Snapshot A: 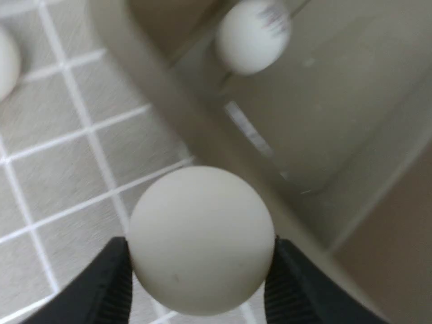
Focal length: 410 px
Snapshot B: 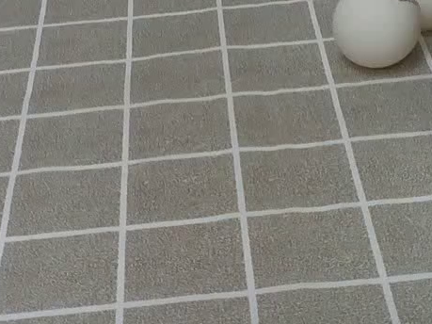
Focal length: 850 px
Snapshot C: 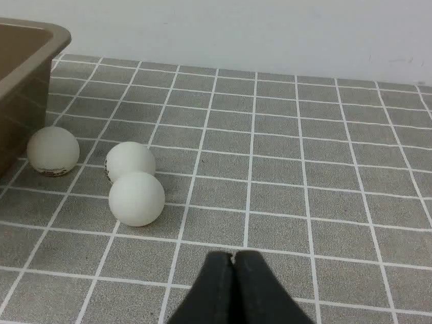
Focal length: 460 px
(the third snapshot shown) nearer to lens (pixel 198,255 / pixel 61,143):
pixel 198,255
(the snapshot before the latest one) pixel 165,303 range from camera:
304 mm
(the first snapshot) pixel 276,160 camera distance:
266 mm
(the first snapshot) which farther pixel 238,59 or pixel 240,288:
pixel 238,59
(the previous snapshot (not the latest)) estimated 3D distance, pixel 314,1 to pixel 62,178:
176 mm
